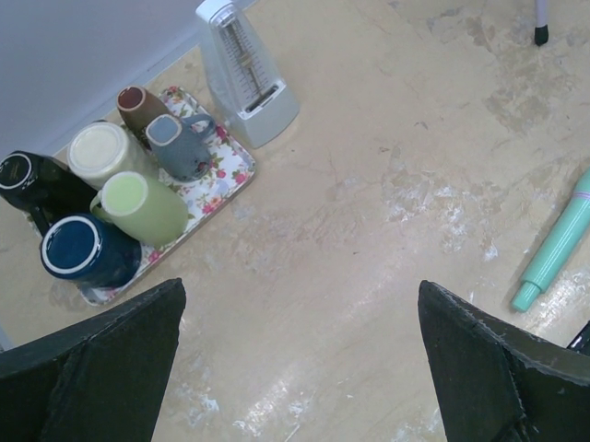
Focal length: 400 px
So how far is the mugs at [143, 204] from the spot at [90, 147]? It comes to 12.5 cm.
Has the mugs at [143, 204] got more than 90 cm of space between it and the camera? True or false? False
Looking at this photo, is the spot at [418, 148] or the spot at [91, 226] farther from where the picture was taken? The spot at [418, 148] is further away.
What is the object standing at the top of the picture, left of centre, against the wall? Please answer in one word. Metronome
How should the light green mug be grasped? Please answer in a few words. By its handle, avoiding neighbouring mugs.
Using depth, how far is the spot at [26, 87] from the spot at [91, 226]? ~25.7 cm
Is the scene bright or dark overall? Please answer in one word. Bright
